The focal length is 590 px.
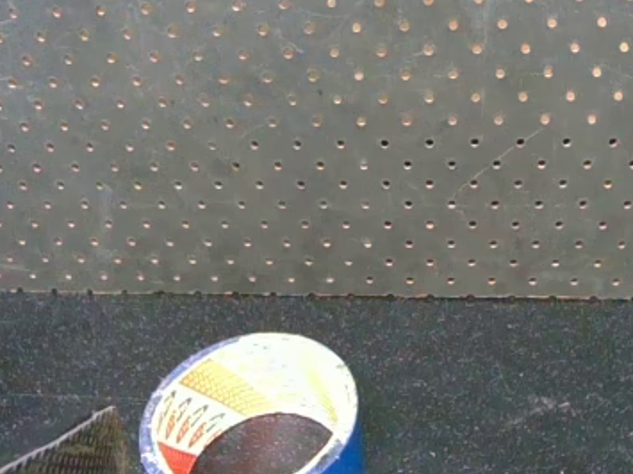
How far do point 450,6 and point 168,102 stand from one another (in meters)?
0.17

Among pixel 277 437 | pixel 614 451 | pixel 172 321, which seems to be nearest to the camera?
pixel 614 451

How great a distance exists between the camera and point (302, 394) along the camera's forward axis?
11.49 inches

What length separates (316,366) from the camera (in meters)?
0.27

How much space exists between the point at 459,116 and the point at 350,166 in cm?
7.0

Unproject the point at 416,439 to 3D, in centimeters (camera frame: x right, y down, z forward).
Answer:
(4.9, 9.9, 28.0)

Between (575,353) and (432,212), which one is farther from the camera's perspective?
(432,212)

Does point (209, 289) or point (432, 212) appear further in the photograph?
point (209, 289)

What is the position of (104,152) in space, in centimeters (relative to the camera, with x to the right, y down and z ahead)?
(-12.7, -5.2, 37.4)

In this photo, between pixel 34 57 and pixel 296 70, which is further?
pixel 34 57

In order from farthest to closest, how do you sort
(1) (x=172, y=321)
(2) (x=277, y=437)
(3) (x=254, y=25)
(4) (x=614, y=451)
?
(1) (x=172, y=321), (3) (x=254, y=25), (2) (x=277, y=437), (4) (x=614, y=451)

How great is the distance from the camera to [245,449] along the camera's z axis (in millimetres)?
289

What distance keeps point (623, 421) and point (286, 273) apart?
0.707ft

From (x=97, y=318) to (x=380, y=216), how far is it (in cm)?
19.5

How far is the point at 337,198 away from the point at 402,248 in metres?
0.05

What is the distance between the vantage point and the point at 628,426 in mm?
266

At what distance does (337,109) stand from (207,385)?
163 mm

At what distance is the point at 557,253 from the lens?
34.0cm

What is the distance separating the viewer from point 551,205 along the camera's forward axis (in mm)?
328

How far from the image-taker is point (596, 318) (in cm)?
33.6

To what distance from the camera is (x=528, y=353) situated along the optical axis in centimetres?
31.7

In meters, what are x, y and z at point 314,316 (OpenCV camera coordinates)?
(0.000, 0.050, 0.372)

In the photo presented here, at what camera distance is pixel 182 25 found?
330 mm
